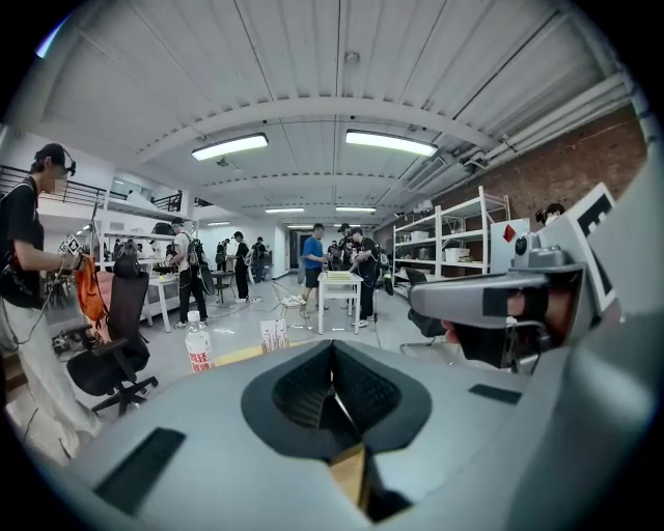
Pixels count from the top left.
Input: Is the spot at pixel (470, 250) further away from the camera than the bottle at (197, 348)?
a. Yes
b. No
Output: a
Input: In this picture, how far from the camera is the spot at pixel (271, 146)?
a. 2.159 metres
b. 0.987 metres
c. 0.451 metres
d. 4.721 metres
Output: a
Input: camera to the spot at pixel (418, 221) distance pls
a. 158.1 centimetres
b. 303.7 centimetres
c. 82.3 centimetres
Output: b
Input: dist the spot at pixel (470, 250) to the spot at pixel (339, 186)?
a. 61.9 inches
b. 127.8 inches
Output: b
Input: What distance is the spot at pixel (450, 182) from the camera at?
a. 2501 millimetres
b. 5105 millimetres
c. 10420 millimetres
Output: a
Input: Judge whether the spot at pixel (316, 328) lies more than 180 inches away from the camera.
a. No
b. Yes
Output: a
